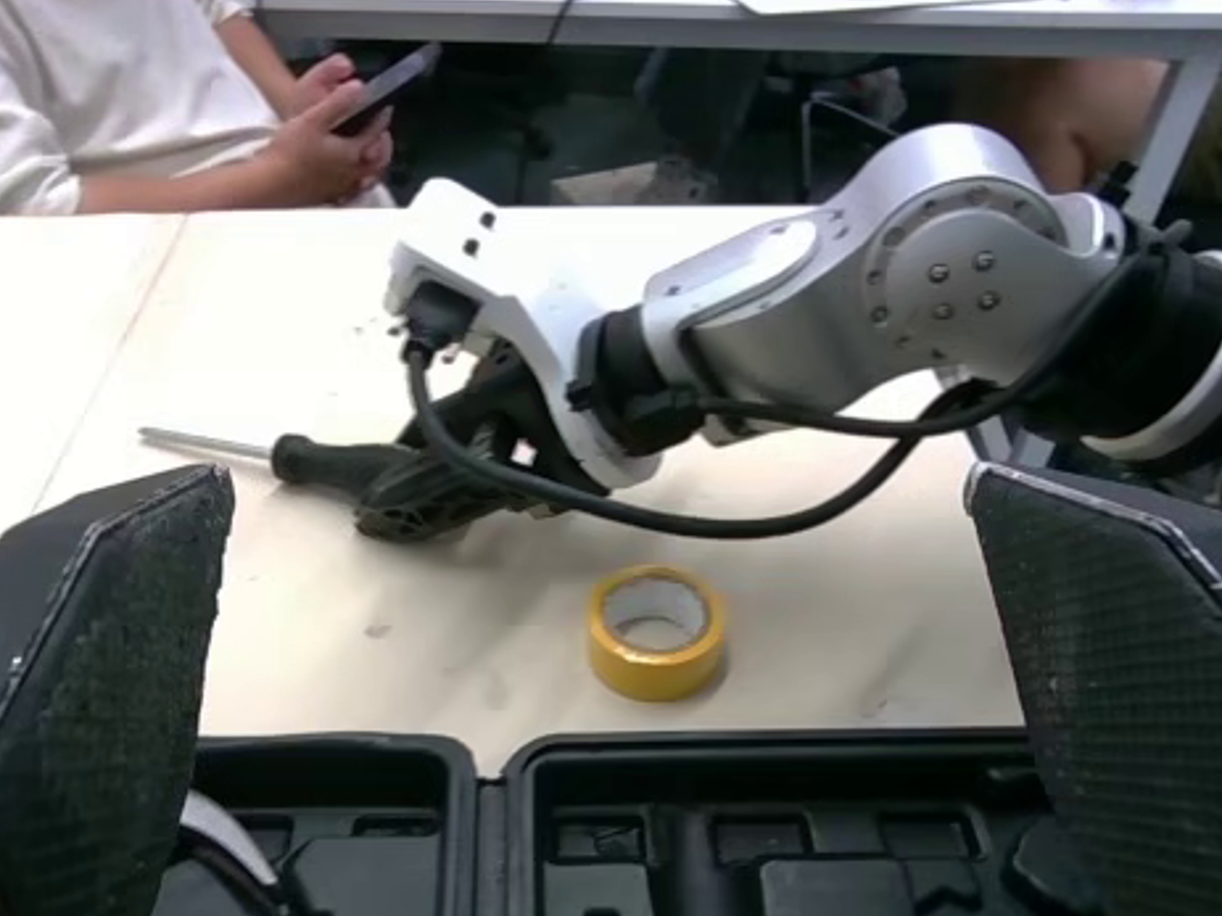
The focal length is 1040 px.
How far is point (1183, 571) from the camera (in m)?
0.071
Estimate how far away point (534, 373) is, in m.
0.337
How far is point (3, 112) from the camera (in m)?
0.817
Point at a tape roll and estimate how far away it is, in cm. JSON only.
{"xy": [663, 669], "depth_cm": 34.6}
